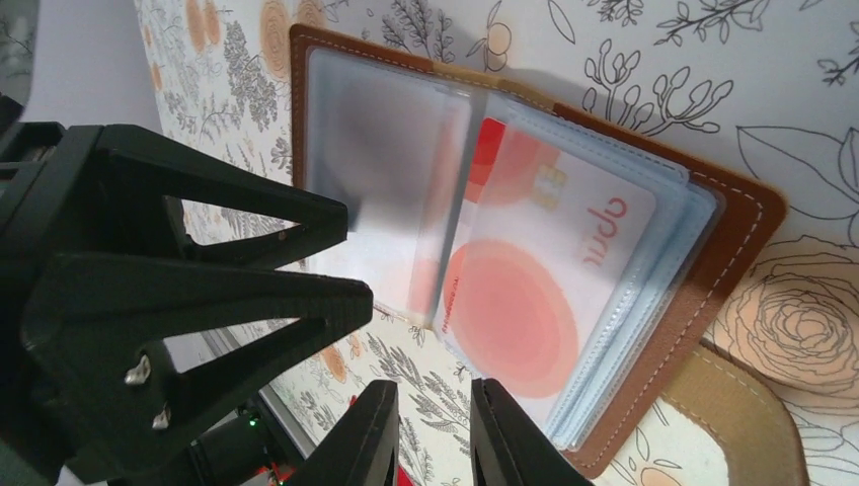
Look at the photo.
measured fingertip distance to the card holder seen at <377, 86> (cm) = 10
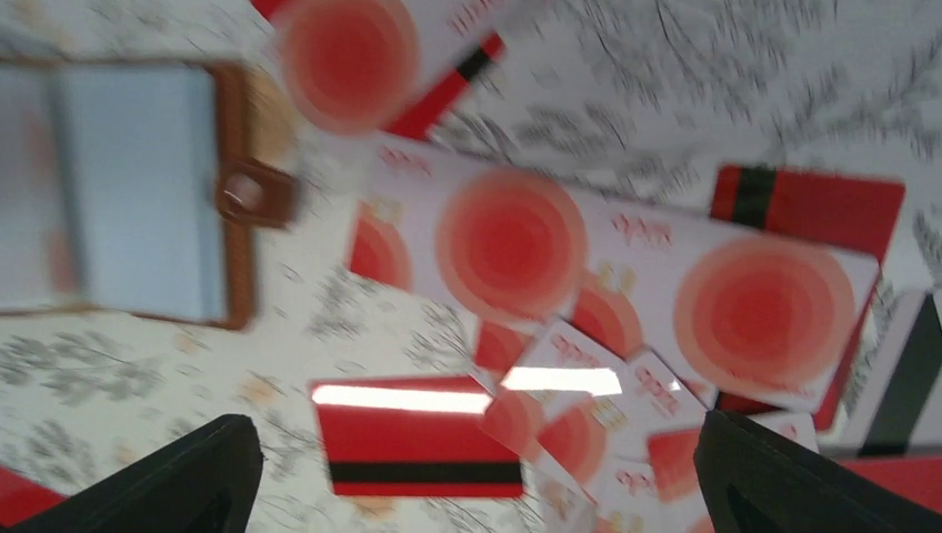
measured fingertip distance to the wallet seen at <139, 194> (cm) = 17
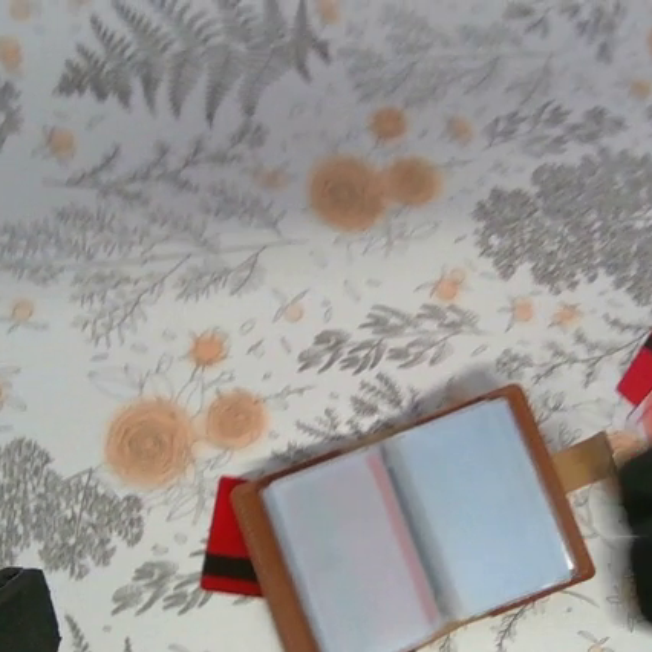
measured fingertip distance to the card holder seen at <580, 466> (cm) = 29
